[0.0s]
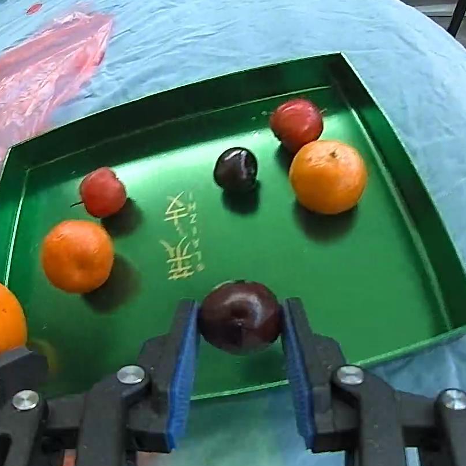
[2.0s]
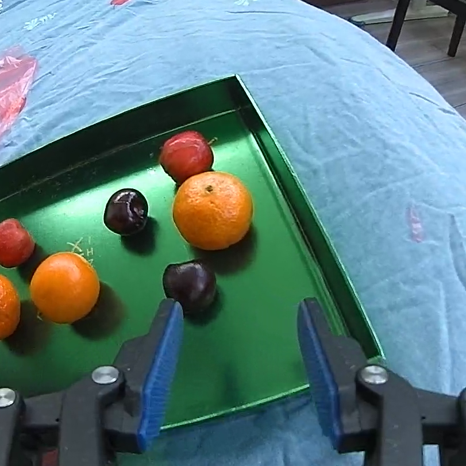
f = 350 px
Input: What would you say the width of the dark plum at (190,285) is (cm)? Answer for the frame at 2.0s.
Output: 2.7
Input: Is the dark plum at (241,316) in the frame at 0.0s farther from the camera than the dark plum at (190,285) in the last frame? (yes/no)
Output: No.
